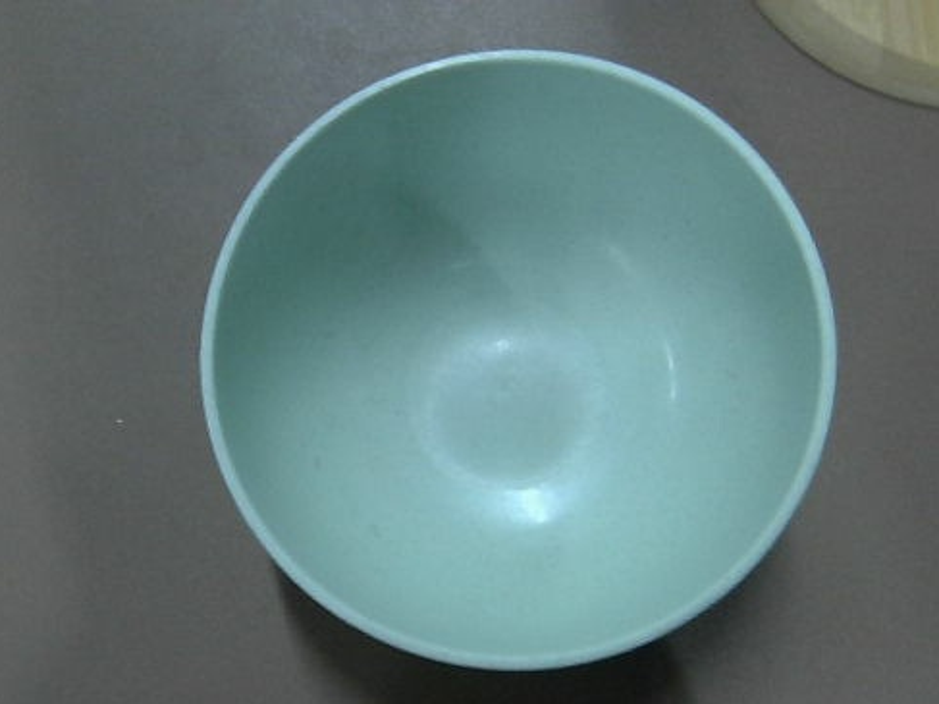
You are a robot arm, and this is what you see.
Is the green bowl near [521, 336] more than 200 millimeters wide, edge to edge?
Answer:
No
How far into the scene is the green bowl near [521, 336], counting from the camera? Report lengths in millimeters.
Answer:
244
